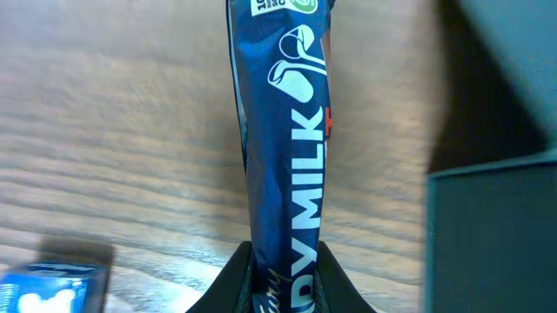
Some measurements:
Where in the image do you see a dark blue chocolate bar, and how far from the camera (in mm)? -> (291, 149), 68 millimetres
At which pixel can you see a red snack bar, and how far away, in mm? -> not in frame
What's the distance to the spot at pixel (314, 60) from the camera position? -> 68 millimetres
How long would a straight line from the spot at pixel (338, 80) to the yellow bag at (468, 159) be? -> not in this picture
